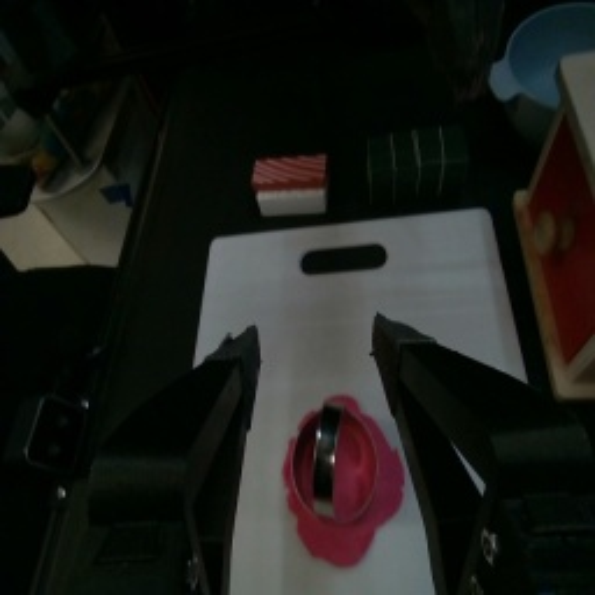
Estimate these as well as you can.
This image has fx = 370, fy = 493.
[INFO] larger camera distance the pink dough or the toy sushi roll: The toy sushi roll
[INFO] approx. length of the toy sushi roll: 89 mm
